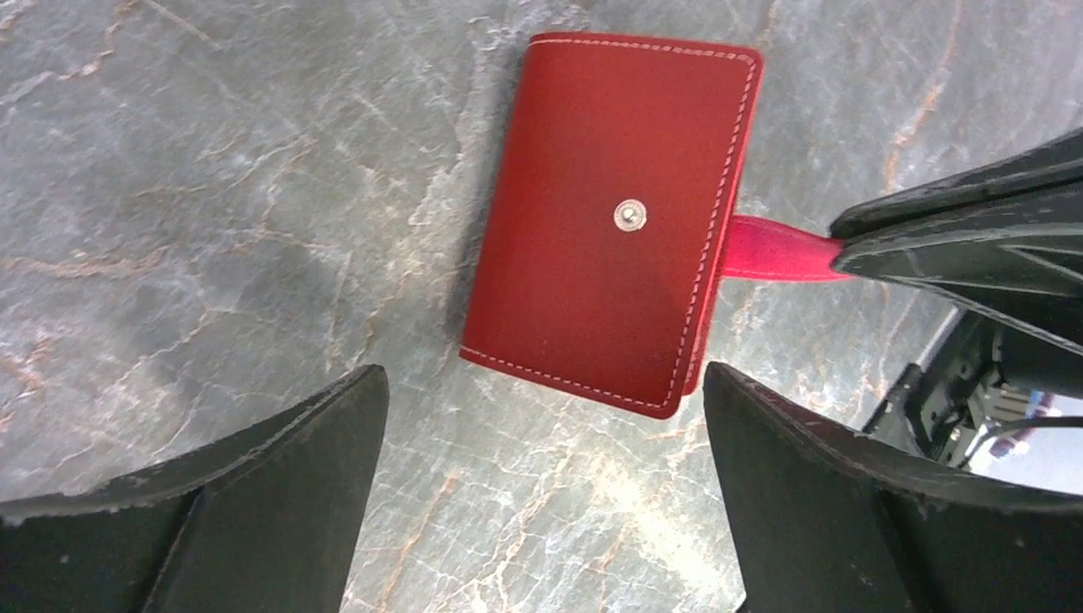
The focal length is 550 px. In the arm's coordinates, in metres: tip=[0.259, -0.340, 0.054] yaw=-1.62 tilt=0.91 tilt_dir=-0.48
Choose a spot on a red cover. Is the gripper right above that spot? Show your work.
Red cover: at (591, 300)
Where the gripper would land: (523, 369)
Gap right in the image ≈ 0.016 m
Gap up in the image ≈ 0.020 m
Image right, in the arm's axes = (cos(yaw), sin(yaw)) = (cos(-1.62), sin(-1.62)) = (-0.049, -0.999)
Image up, in the arm's axes = (-sin(yaw), cos(yaw)) = (0.999, -0.049)
Move = gap right × image right + gap up × image up = 0.016 × (-0.049, -0.999) + 0.020 × (0.999, -0.049) = (0.019, -0.017) m
Goal = tip + move = (0.259, -0.340) + (0.019, -0.017) = (0.278, -0.357) m
Distance to move = √(0.019² + (-0.017)²) = 0.025 m
Lined up (within 0.02 m)? 0.025 ≥ 0.02, so no
